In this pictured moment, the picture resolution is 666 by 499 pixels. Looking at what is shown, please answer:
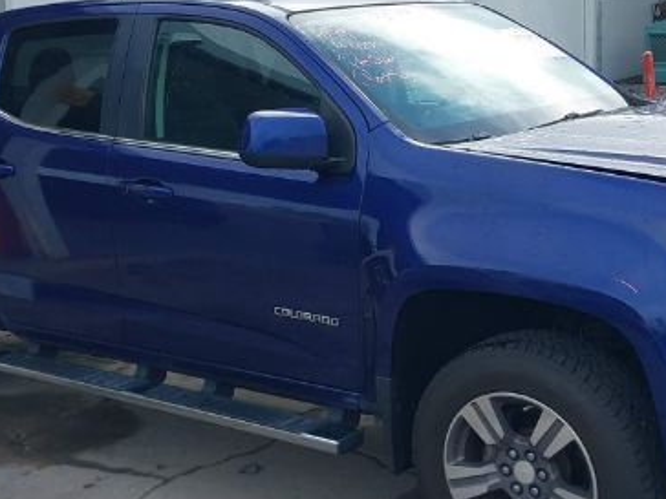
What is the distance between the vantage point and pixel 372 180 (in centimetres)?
436

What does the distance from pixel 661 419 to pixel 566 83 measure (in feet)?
6.34

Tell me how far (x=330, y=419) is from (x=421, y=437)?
20.4 inches

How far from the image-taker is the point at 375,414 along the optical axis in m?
4.50

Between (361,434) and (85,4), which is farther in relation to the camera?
(85,4)

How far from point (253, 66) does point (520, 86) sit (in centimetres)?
105

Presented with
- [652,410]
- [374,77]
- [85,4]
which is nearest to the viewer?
[652,410]

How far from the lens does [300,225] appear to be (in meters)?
4.54

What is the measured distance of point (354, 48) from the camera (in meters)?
4.79

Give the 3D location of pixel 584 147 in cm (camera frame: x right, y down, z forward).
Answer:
(83, -34, 425)

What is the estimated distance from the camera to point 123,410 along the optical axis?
6.36m

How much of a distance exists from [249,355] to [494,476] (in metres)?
1.10

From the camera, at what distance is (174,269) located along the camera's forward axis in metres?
4.97

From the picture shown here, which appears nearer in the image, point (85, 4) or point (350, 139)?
point (350, 139)

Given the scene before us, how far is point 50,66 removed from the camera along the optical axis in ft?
18.3

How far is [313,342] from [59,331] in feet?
4.80

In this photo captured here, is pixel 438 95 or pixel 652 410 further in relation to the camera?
pixel 438 95

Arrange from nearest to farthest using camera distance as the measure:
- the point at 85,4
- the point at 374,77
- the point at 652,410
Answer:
the point at 652,410, the point at 374,77, the point at 85,4

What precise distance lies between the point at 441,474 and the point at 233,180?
1317 millimetres

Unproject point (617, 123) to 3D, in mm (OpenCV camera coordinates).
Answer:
(1054, -467, 4806)

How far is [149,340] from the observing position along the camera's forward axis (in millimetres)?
5188

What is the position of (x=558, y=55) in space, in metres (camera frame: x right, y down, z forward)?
(0.98, -0.84, 5.64)

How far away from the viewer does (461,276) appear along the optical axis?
408 centimetres
